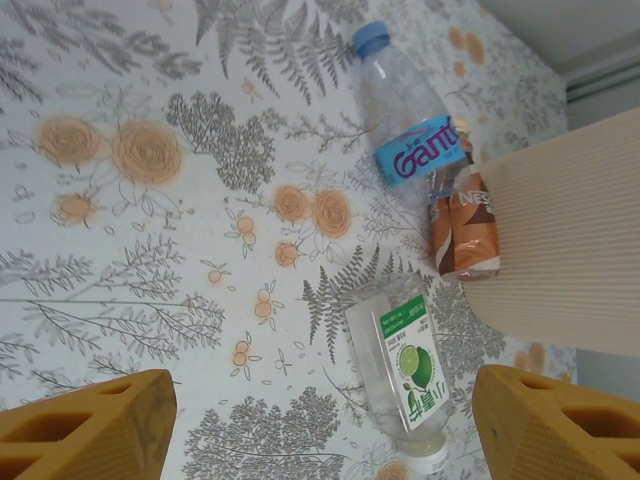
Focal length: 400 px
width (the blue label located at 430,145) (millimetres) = 37
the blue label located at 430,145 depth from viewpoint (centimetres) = 31
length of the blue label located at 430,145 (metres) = 0.07
